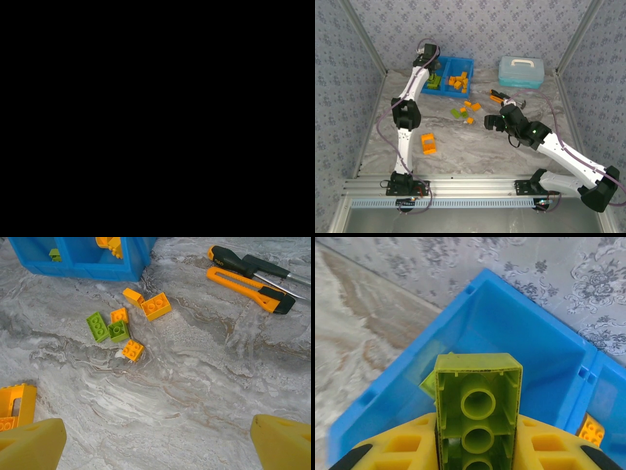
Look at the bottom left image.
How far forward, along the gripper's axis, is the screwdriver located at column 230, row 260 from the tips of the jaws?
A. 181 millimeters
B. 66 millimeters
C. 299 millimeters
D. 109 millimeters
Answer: C. 299 millimeters
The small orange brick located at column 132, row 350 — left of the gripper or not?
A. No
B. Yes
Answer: B. Yes
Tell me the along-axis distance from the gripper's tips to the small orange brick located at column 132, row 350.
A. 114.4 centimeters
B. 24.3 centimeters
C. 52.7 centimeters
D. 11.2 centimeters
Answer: B. 24.3 centimeters
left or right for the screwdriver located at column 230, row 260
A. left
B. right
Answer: B. right
